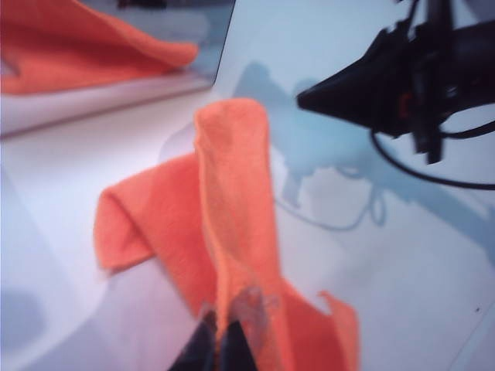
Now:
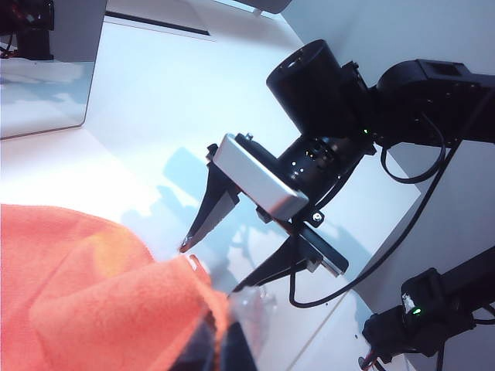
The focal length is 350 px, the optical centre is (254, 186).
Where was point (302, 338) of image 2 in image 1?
[452, 350]
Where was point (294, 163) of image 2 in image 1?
moved
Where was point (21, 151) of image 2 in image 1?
[153, 118]
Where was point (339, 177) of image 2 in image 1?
moved
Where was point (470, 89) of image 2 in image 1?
moved
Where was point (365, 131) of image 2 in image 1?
moved
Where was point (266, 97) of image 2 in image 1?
hidden
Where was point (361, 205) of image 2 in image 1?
out of view
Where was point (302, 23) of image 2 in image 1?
out of view
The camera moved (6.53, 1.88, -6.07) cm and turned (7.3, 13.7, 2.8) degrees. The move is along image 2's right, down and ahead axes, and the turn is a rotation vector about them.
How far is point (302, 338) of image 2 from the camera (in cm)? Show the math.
Same point in image 1: (452, 350)
Lens distortion: small
With the camera's turn undone = (452, 350) rotated by (-7.3, -13.7, -2.8) degrees = (370, 380)
Disparity in x = 370 - 302 = 68 px
Pixels from centre = 370 - 254 = 116 px
Depth = (focal length * move right - pixels from centre * move ahead) / disparity = (350 * 6.53 - 116 * (-6.07)) / 68 = (2285.5 - (-704.12)) / 68 = 2989.62 / 68 = 44.0 cm
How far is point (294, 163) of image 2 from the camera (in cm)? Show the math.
Same point in image 1: it moved, so can't triangulate
Estimated depth ≈ 31.3 cm
